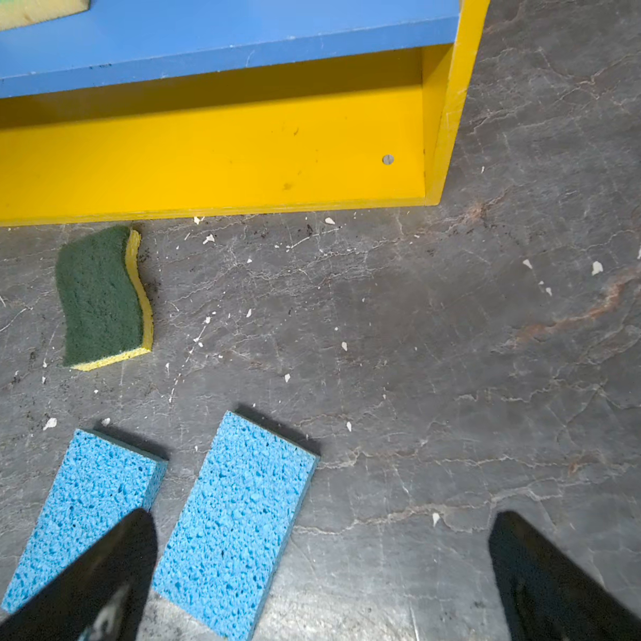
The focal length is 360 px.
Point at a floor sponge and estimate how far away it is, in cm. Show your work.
Pixel: (107, 308)
Opposite edges: (98, 232), (110, 363)
Apparent size = √((110 - 98)² + (363 - 232)²) = 132 px
Real size ≈ 11.3 cm
Distance = focal length × real size / apparent size = 360 × 11.3 / 132 = 30.8 cm
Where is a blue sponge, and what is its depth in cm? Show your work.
Pixel: (224, 548)
Opposite edges: (185, 506), (282, 549)
Apparent size = √((282 - 185)² + (549 - 506)²) = 106 px
Real size ≈ 7.5 cm
Distance = focal length × real size / apparent size = 360 × 7.5 / 106 = 25.5 cm
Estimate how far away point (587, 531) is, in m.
0.23
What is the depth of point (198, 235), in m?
0.33
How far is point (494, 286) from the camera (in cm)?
27.6
